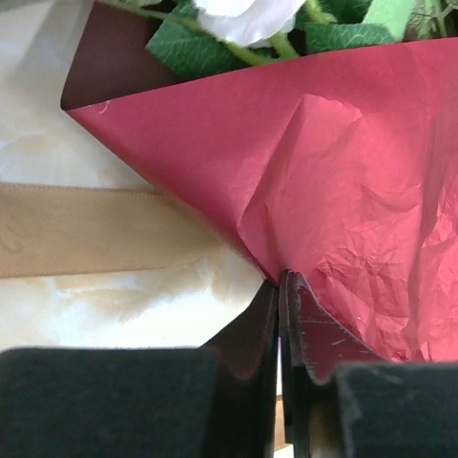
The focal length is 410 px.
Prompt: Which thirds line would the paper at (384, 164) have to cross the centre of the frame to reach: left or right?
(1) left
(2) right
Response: (1) left

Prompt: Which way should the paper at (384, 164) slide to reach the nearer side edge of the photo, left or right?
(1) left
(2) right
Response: (2) right

